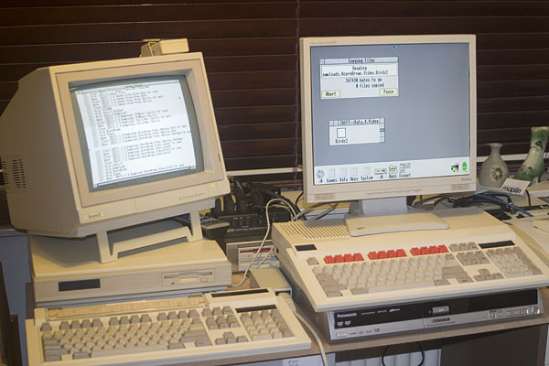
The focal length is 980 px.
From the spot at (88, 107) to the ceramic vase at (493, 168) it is 110 centimetres.
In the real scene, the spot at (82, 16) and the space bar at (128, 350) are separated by 101 centimetres, point to point.
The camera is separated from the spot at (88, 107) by 188 centimetres.
